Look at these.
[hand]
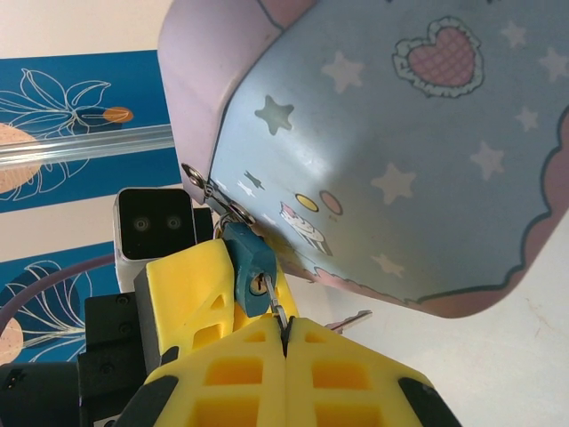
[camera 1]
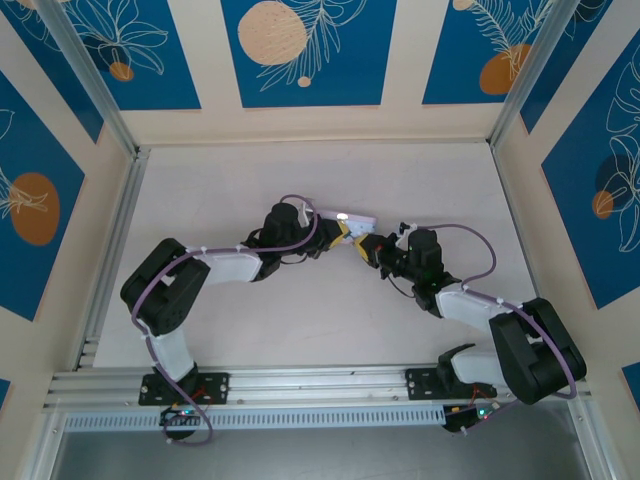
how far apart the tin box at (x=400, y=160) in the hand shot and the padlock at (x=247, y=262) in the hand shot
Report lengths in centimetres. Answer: Roughly 6.4 centimeters.
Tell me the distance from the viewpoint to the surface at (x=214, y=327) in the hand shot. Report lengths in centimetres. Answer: Roughly 12.4 centimeters.
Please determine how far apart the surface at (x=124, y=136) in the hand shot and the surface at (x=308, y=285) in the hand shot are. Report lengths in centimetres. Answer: Roughly 58.8 centimeters.
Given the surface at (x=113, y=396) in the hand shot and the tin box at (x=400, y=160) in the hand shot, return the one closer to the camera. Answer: The tin box at (x=400, y=160) in the hand shot.
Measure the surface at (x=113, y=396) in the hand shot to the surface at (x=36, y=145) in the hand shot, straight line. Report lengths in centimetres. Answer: Roughly 81.9 centimeters.
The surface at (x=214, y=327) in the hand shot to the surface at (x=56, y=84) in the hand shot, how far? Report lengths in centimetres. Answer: Roughly 69.5 centimeters.
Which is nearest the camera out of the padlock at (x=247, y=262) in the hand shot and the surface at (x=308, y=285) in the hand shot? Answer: The padlock at (x=247, y=262) in the hand shot.
